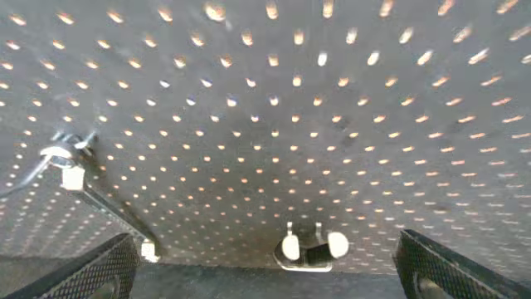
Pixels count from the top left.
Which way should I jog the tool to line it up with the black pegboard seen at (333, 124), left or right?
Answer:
right
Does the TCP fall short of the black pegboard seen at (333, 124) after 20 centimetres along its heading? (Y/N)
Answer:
N.
